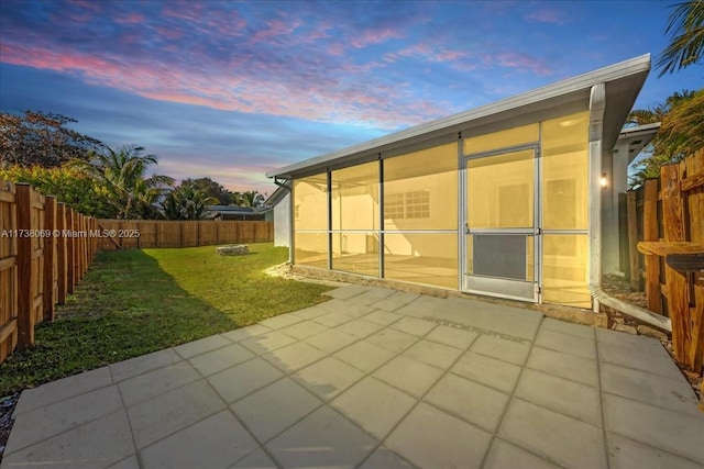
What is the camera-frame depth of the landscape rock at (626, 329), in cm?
298.2
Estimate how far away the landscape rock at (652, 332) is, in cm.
282.9
